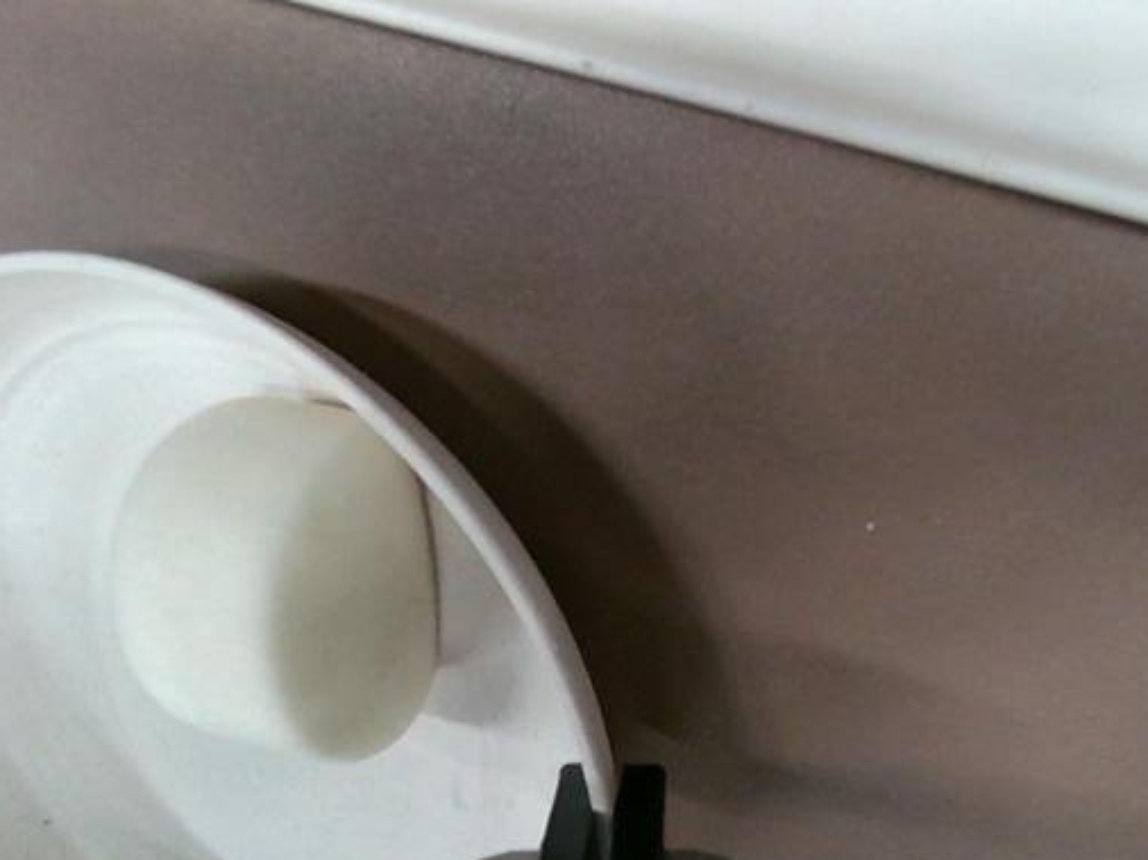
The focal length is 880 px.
the bun located at (275, 575) width (centimeters): 5.3
real distance the plate located at (30, 400) to the bun located at (275, 575) (centimeters): 9.0
closest between the plate located at (30, 400) and the bun located at (275, 575): bun
